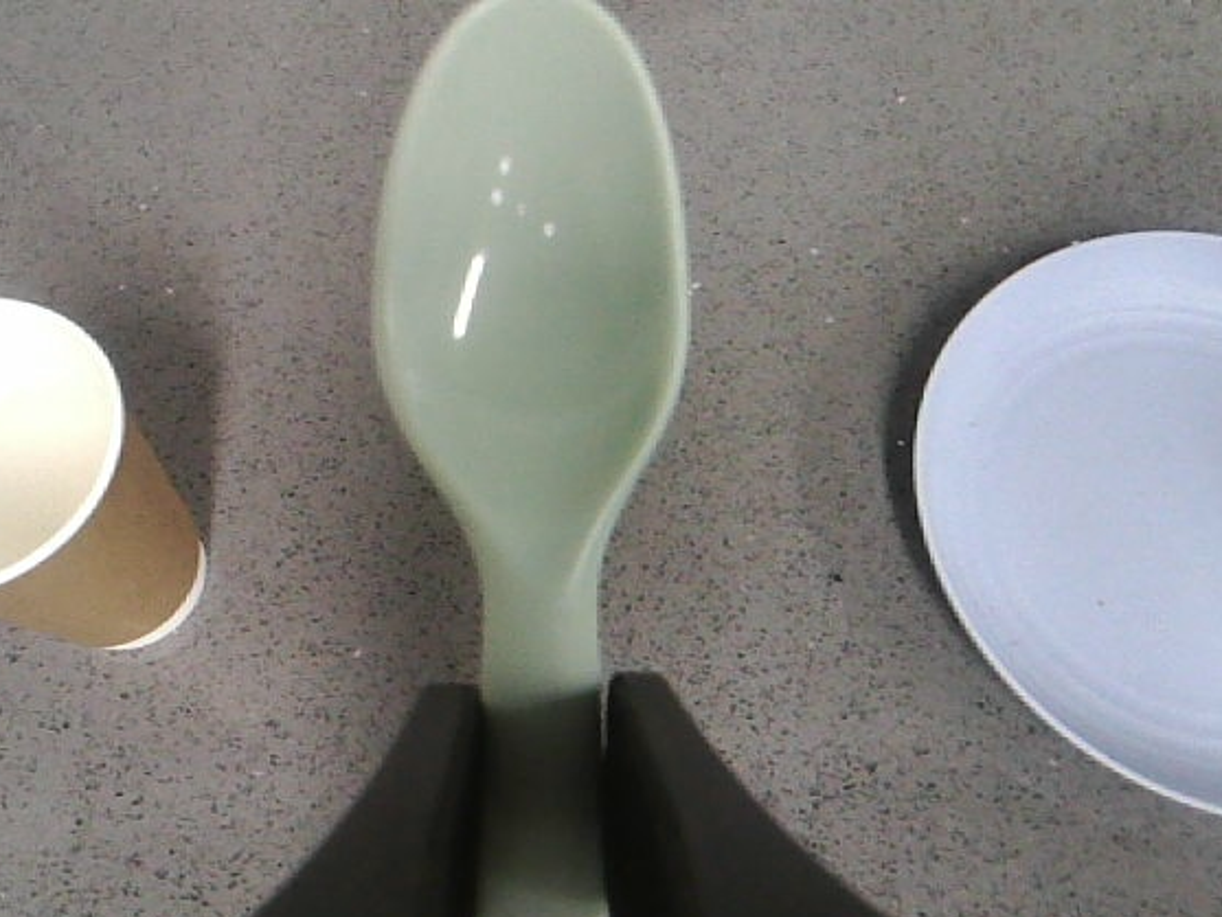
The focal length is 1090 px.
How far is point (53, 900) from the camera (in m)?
0.37
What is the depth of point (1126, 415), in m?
0.42
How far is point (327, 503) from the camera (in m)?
0.42
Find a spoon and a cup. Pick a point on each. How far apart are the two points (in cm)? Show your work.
Spoon: pixel (529, 306), depth ≈ 12.7 cm
Cup: pixel (18, 503), depth ≈ 38.9 cm
Offset across the image ≈ 18.6 cm
Depth offset = 38.9 − 12.7 = 26.2 cm
Distance = √(offset across the image² + depth offset²) = √(18.6² + 26.2²) = 32.1 cm
